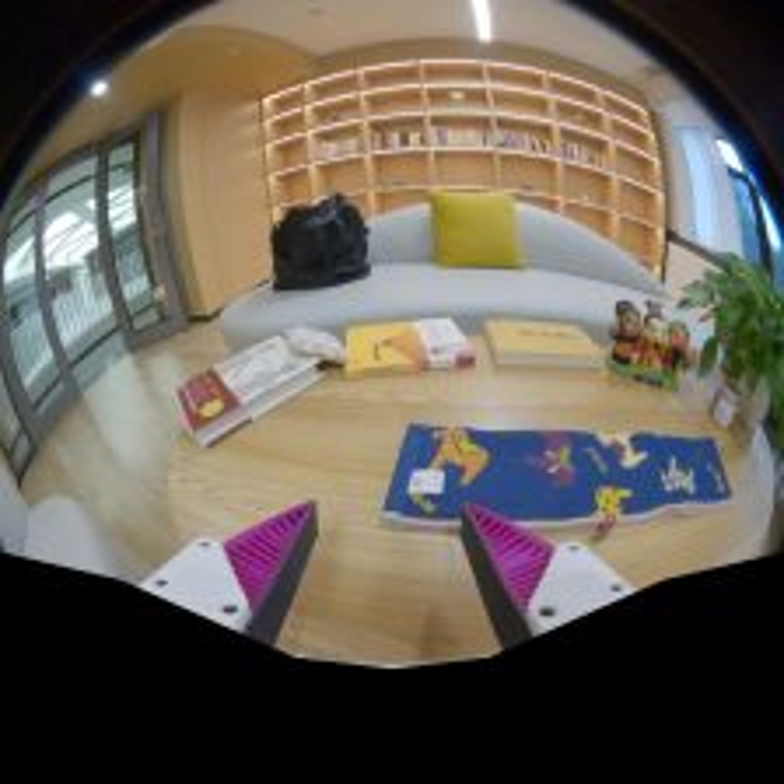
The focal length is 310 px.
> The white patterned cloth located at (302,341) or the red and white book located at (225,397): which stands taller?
The white patterned cloth.
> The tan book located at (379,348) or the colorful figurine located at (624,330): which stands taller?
The colorful figurine.
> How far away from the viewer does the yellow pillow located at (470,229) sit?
Roughly 1136 mm.
